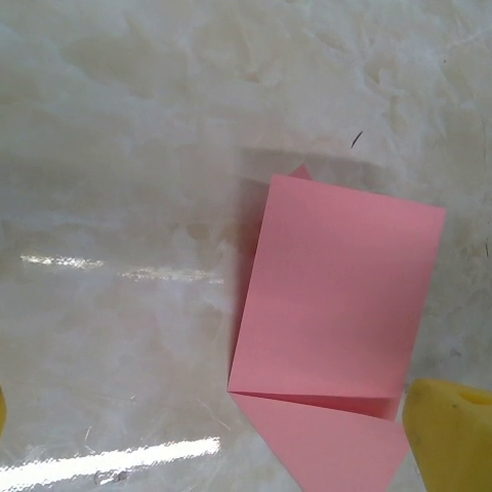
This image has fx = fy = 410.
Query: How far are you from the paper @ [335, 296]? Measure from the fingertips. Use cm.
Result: 10.5 centimeters.
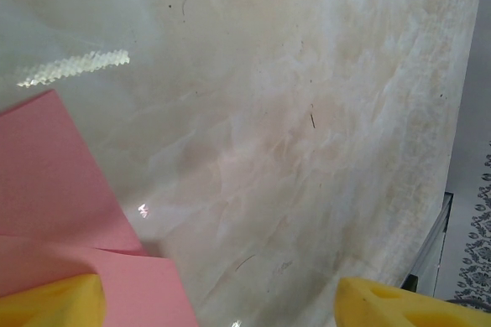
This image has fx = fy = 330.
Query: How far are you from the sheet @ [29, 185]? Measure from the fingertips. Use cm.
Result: 5.7 centimeters.
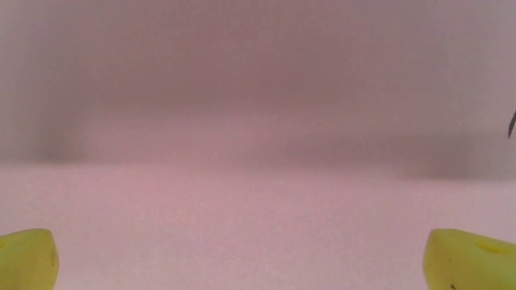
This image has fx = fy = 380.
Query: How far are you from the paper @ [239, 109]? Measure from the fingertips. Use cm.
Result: 3.7 centimeters.
